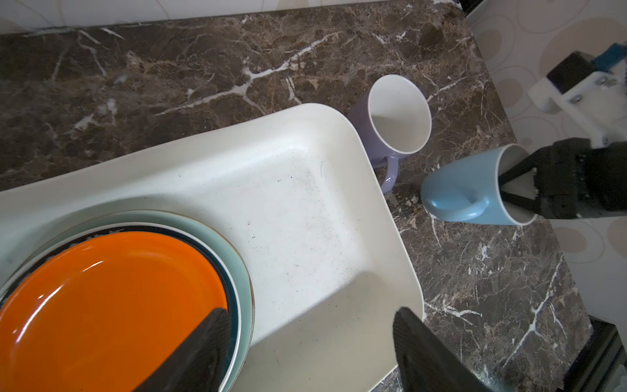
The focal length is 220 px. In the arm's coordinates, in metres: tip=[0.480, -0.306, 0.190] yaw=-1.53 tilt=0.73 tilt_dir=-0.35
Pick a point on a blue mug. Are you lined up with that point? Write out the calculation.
Blue mug: at (460, 193)
Where the gripper would land, going straight down: (260, 274)
Gap right in the picture ~ 0.224 m
Gap up in the picture ~ 0.085 m
Picture right, in the arm's axes = (cos(yaw), sin(yaw)) = (cos(-1.53), sin(-1.53)) = (0.041, -0.999)
Picture up, in the arm's axes = (-sin(yaw), cos(yaw)) = (0.999, 0.041)
Move = gap right * picture right + gap up * picture up = 0.224 * (0.041, -0.999) + 0.085 * (0.999, 0.041) = (0.094, -0.220) m
New position = tip + move = (0.480, -0.306) + (0.094, -0.220) = (0.574, -0.526) m
Length of the move = sqrt(0.094**2 + (-0.220)**2) = 0.239 m
Lined up (within 0.02 m)? 0.239 >= 0.02, so no
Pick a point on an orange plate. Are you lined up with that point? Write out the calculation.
Orange plate: at (105, 309)
Where the gripper would land, going straight down: (260, 274)
Gap right in the picture ~ -0.128 m
Gap up in the picture ~ -0.016 m
Picture right, in the arm's axes = (cos(yaw), sin(yaw)) = (cos(-1.53), sin(-1.53)) = (0.041, -0.999)
Picture up, in the arm's axes = (-sin(yaw), cos(yaw)) = (0.999, 0.041)
Move = gap right * picture right + gap up * picture up = -0.128 * (0.041, -0.999) + (-0.016) * (0.999, 0.041) = (-0.021, 0.127) m
New position = tip + move = (0.480, -0.306) + (-0.021, 0.127) = (0.459, -0.179) m
Length of the move = sqrt((-0.021)**2 + 0.127**2) = 0.129 m
Lined up (within 0.02 m)? 0.129 >= 0.02, so no
